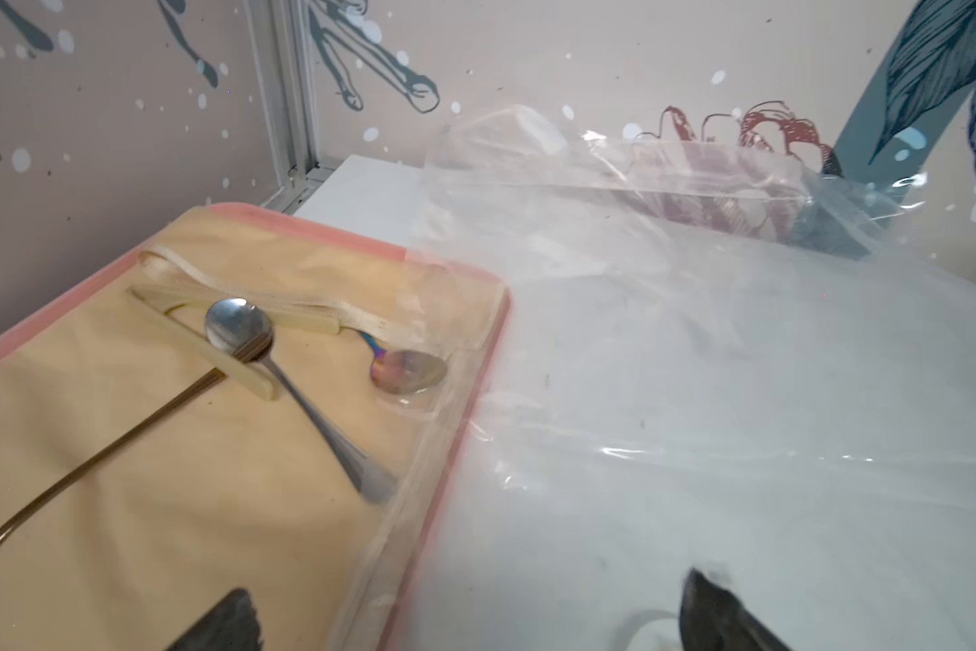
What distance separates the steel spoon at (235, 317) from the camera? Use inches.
11.1
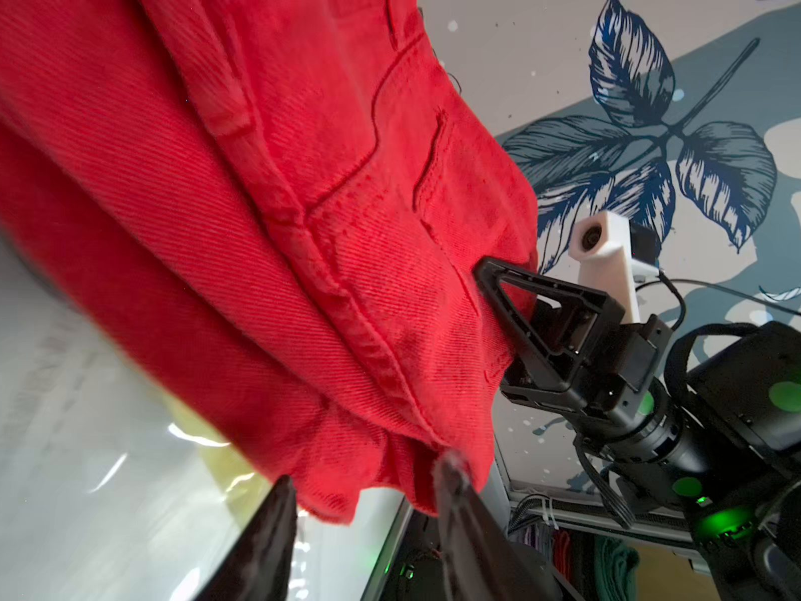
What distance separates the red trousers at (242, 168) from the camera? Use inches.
3.9
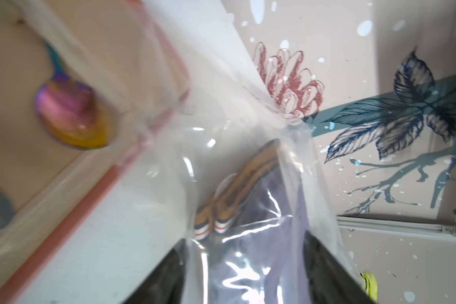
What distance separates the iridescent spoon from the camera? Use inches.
4.7
